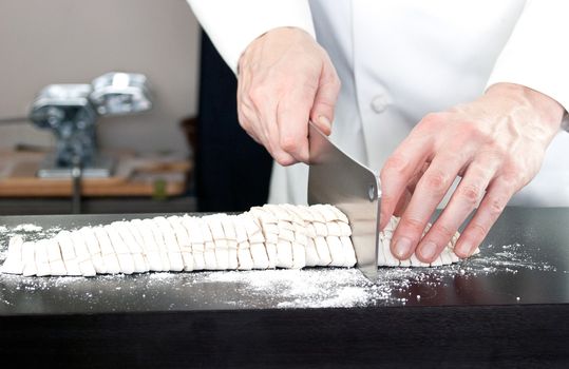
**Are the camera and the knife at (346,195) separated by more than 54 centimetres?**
yes

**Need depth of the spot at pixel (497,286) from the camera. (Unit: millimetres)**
1100 millimetres

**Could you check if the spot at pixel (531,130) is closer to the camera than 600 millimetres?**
no

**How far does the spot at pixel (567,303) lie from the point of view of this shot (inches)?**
41.6 inches

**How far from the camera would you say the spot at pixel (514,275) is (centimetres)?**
112.4 centimetres

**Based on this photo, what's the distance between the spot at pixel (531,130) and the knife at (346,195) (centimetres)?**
17.0 centimetres

